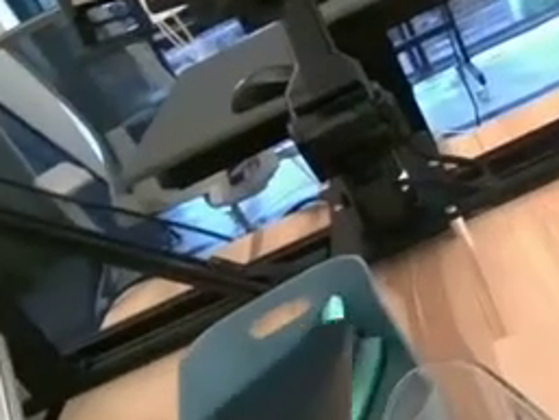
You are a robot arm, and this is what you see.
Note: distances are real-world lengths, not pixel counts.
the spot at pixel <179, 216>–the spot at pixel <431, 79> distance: 4.8 feet
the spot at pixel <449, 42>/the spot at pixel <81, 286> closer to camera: The spot at pixel <81, 286>
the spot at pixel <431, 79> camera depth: 11.2 feet
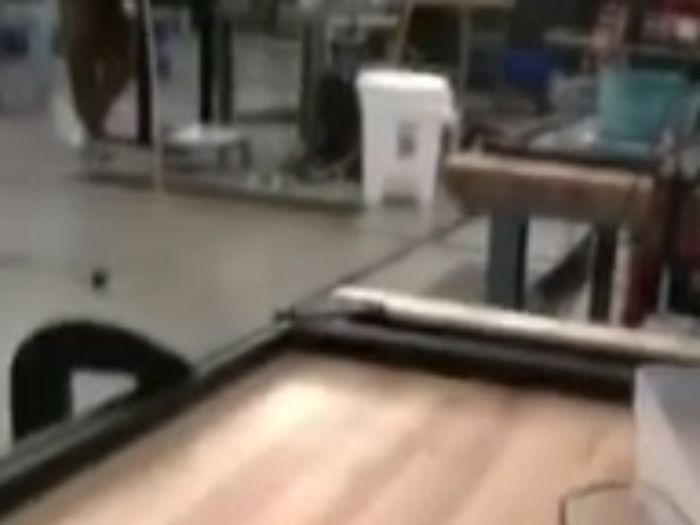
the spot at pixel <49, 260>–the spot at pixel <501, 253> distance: 9.6 feet
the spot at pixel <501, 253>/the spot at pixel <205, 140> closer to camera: The spot at pixel <501, 253>
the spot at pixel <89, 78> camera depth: 19.6 feet
